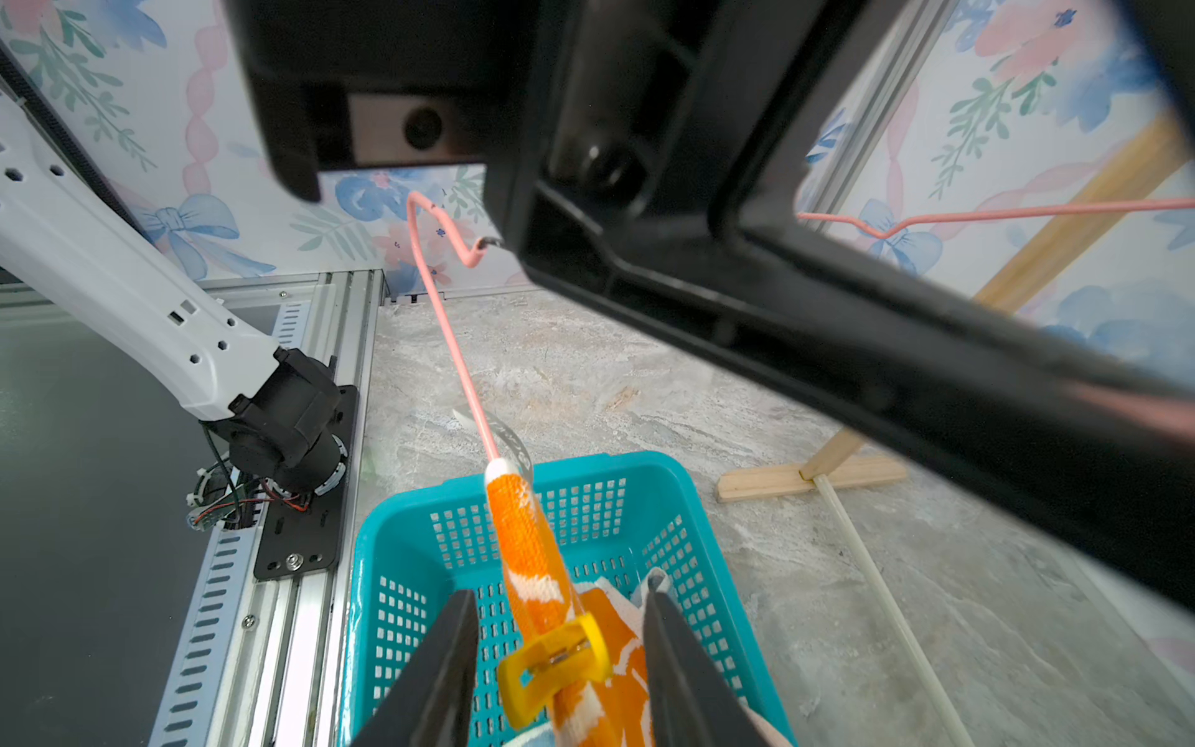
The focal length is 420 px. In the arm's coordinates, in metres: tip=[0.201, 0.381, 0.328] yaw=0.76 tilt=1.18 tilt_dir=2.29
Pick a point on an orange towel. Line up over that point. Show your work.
Orange towel: at (523, 538)
Going straight down, the gripper lands at: (567, 633)
Offset right in the image ≈ -0.013 m
Offset up in the image ≈ 0.025 m
Image right, in the arm's axes = (cos(yaw), sin(yaw)) = (cos(0.76), sin(0.76)) = (0.725, 0.689)
Image up, in the arm's axes = (-sin(yaw), cos(yaw)) = (-0.689, 0.725)
Move = offset right × image right + offset up × image up = -0.013 × (0.725, 0.689) + 0.025 × (-0.689, 0.725) = (-0.027, 0.009) m
New position = tip + move = (0.201, 0.381) + (-0.027, 0.009) = (0.174, 0.390) m
Distance to move = √((-0.027)² + 0.009²) = 0.028 m
Lined up before the move (within 0.02 m)? 0.028 ≥ 0.02, so no
